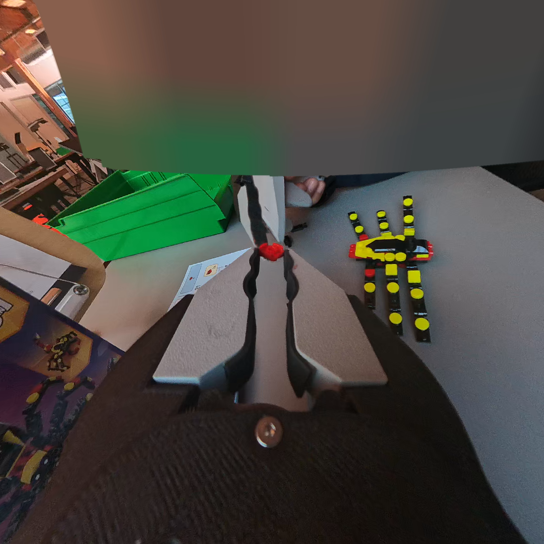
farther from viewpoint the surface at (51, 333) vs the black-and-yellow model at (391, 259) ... the black-and-yellow model at (391, 259)
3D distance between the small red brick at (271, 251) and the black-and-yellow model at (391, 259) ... 4.4 inches
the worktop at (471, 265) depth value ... 7.3 inches
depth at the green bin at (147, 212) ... 13.2 inches
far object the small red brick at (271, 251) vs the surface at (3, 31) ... the surface at (3, 31)
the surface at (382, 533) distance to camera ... 1.5 inches
